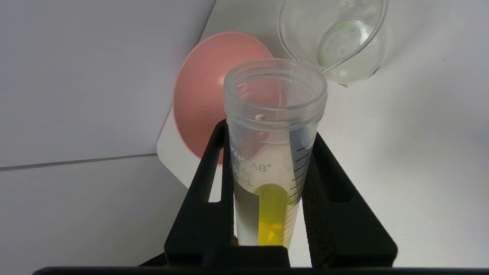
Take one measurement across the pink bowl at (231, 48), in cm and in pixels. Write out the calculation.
True size: about 14.1 cm
Opposite edges: (177, 130), (246, 33)
Size in the image = sqrt((246 - 177)^2 + (130 - 33)^2) = 119 px
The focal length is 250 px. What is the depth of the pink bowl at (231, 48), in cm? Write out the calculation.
Depth = focal length * true size / size in the image = 250 * 14.1 / 119 = 29.6 cm
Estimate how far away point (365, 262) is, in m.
0.062
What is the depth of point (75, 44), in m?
0.261
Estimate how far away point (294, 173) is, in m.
0.095
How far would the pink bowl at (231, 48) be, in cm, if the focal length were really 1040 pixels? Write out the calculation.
Depth = focal length * true size / size in the image = 1040 * 14.1 / 119 = 123.2 cm
